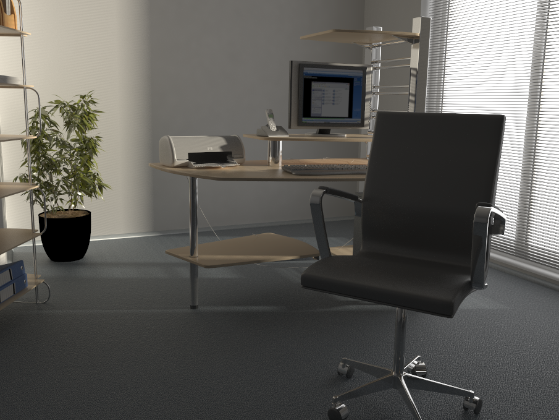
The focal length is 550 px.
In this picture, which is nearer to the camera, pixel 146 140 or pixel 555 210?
pixel 555 210

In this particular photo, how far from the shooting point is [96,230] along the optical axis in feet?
14.1

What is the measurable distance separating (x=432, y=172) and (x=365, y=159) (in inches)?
60.4

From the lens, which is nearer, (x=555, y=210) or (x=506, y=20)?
(x=555, y=210)

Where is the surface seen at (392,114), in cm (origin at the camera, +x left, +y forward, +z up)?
(-44, 214, 37)

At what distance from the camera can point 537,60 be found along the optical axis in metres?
3.51

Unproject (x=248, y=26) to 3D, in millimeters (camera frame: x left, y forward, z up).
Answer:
(256, 4519, 1515)

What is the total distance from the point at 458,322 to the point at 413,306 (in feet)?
4.35

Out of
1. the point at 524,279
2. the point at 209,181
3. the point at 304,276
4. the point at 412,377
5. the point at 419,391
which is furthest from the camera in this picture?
the point at 209,181

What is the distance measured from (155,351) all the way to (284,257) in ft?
2.71

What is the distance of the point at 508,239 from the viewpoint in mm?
3701

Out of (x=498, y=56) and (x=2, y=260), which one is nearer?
(x=2, y=260)

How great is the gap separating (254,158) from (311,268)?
10.0 ft

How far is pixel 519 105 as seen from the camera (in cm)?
369

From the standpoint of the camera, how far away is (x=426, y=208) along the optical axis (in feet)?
6.59

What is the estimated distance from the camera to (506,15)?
374cm

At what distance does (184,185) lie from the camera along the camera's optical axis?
453 cm

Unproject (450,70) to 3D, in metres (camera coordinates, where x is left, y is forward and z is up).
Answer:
(-1.35, 4.26, 1.09)

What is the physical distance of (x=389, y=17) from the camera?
463 cm

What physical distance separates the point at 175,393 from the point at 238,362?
33cm

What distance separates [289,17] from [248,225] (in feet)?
5.99

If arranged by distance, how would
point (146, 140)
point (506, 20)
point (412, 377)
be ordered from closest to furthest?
point (412, 377)
point (506, 20)
point (146, 140)

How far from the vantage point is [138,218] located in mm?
4420
